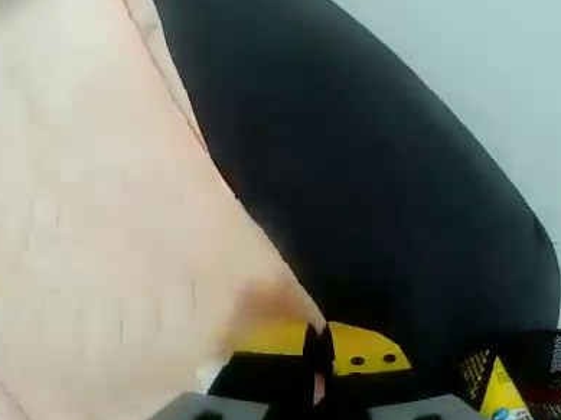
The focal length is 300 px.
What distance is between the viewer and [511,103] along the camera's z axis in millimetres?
278

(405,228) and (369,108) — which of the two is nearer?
(405,228)

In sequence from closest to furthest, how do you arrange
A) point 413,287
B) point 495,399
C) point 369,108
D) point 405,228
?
point 495,399 → point 413,287 → point 405,228 → point 369,108

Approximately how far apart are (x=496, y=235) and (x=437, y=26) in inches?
10.73

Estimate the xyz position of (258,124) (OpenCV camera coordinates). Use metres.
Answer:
(-0.015, -0.055, 0.192)

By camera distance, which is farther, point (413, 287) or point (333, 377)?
point (413, 287)

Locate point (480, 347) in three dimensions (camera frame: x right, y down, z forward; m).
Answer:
(0.125, 0.094, 0.152)

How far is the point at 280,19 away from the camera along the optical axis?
27.5cm

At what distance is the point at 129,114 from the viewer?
5.67 inches

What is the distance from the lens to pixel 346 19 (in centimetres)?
34.8

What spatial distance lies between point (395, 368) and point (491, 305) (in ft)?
0.60

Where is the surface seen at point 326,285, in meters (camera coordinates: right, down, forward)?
(0.024, 0.040, 0.157)

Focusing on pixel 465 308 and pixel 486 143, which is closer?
pixel 465 308

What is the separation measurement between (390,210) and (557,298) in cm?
27.9

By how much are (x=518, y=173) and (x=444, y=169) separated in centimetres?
16.8

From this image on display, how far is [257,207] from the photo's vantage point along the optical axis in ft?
0.54

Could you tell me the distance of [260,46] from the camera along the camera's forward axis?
0.23m

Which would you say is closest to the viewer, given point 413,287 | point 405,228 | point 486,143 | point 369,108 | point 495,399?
point 495,399

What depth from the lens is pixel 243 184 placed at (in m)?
0.17

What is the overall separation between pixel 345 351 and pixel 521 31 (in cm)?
38.3

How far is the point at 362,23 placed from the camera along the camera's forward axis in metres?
0.37

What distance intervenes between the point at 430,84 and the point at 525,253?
0.25 m

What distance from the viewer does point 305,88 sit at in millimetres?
229
